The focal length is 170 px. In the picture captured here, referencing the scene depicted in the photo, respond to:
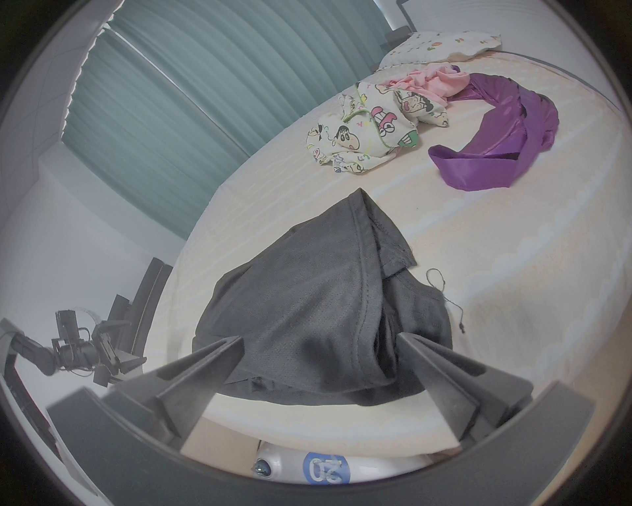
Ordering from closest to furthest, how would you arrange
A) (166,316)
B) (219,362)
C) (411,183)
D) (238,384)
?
1. (219,362)
2. (238,384)
3. (411,183)
4. (166,316)

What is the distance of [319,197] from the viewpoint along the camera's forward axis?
0.275 m

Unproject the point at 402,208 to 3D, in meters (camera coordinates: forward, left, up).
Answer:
(0.172, -0.096, 0.050)

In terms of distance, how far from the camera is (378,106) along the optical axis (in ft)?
0.573

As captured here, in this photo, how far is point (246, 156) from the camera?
144.4 cm

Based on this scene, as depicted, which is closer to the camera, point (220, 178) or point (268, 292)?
point (268, 292)

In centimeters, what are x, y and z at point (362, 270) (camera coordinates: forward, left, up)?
(13.4, -3.8, -1.4)

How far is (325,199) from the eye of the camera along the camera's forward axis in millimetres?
261

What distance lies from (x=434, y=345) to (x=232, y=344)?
103mm

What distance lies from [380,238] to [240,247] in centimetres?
29.8

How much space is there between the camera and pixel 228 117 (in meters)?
1.137

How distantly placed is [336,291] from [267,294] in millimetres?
81

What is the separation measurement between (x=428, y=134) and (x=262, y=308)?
0.340 metres

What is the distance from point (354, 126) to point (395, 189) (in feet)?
0.394

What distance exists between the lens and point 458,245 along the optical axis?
11.9 centimetres

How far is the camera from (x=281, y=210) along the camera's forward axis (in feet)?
1.071

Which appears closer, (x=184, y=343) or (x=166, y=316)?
(x=184, y=343)

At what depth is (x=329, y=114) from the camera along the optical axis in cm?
26.1

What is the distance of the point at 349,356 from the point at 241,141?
179.0cm

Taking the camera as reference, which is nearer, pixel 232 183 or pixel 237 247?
pixel 237 247

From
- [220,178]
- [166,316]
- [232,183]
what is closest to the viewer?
[166,316]

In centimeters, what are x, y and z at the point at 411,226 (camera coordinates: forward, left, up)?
(15.5, -9.5, 2.6)

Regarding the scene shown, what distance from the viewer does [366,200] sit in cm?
17.6
